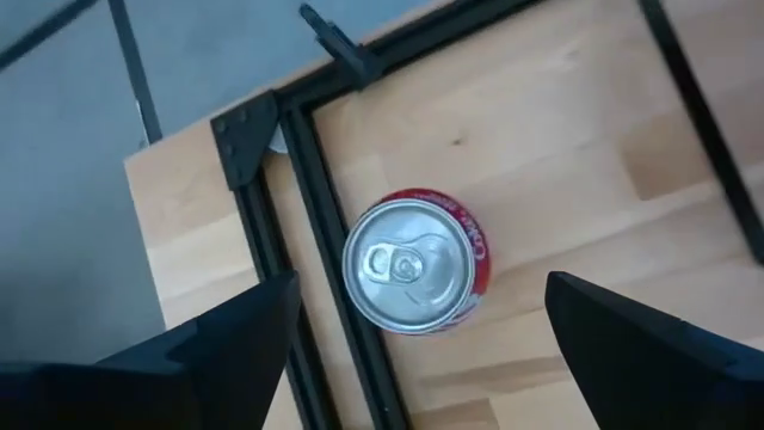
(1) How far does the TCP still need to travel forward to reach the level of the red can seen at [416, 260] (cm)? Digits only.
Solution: 4.7
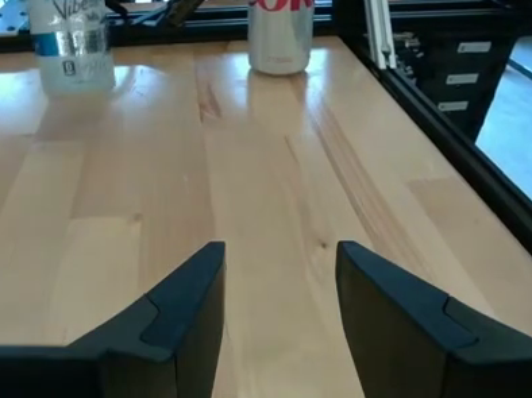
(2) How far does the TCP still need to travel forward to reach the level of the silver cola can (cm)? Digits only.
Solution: 33.9
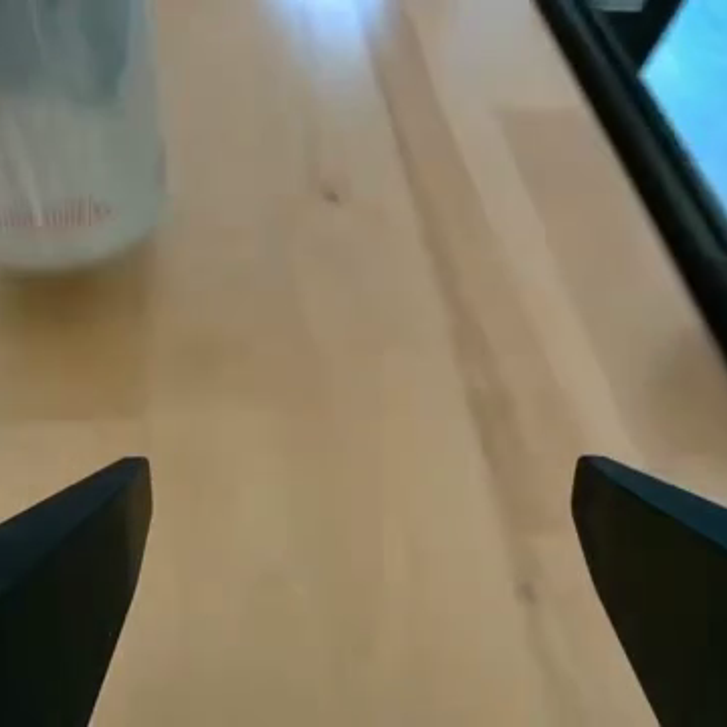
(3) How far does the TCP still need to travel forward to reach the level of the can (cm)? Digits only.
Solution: 6.5
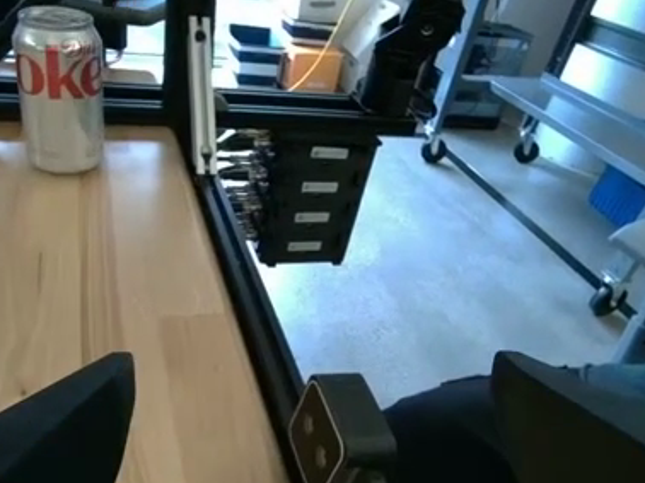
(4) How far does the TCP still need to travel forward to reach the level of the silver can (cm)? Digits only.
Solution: 34.9
